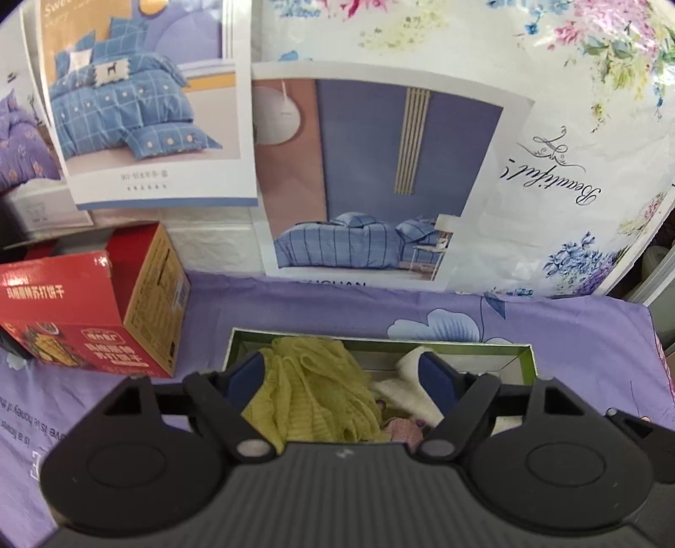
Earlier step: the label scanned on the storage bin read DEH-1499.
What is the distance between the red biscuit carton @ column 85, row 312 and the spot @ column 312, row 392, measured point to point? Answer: 19.6 centimeters.
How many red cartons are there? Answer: There is one red carton.
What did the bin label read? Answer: DEH-1499
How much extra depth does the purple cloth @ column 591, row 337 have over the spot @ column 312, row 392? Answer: 14.8 centimeters.
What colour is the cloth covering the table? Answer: Purple
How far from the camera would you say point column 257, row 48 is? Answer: 15.9 centimeters.
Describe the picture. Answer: A black gripper is over an open green-rimmed box holding crumpled fabric-like items, on a purple floral cloth with a red carton to the left and bedding pictures behind.
